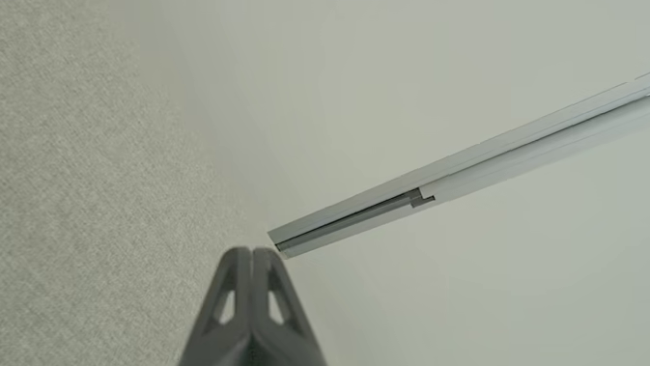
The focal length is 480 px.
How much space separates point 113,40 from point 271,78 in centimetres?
35.6

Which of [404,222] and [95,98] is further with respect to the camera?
[404,222]

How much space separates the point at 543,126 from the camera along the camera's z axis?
2.282 ft

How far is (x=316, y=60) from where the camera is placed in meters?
0.662

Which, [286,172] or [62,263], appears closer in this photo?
[62,263]

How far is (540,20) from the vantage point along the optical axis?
63.8 cm

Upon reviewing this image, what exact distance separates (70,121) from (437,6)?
51.5cm

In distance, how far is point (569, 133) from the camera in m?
0.702

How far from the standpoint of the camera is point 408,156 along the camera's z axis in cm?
71.5

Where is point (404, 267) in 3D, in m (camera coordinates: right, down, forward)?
(0.130, 0.139, 0.794)

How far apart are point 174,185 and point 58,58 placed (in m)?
0.102

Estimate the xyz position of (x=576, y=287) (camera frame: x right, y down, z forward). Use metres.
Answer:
(0.402, 0.169, 0.798)

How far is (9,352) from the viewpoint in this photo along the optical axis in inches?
5.91

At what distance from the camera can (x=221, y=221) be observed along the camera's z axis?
0.348 m

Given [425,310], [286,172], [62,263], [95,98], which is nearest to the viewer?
[62,263]

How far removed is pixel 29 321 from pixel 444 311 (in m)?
0.758

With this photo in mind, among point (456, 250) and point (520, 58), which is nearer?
point (520, 58)

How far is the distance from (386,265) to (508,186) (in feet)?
0.714

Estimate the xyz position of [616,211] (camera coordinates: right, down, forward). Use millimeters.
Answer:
(425, 43, 741)

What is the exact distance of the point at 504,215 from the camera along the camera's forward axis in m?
0.750

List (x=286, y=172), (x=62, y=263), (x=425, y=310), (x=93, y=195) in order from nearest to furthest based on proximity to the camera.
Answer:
(x=62, y=263), (x=93, y=195), (x=286, y=172), (x=425, y=310)

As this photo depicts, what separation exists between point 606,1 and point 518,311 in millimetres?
476

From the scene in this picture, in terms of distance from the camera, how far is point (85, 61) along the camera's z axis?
0.277m
